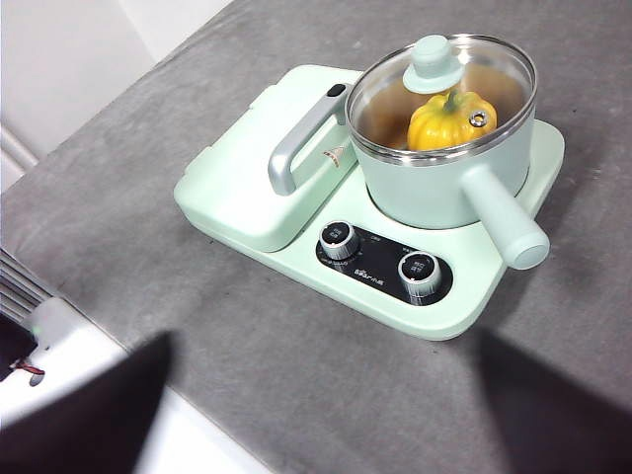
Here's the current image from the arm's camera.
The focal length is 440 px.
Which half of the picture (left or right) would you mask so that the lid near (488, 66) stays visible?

left

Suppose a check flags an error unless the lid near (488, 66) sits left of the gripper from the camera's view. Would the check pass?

no

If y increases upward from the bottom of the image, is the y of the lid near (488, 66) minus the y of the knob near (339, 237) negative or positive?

positive

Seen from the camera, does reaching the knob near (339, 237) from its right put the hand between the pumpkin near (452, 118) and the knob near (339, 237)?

yes

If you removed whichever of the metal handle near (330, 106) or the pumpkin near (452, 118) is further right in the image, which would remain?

the metal handle

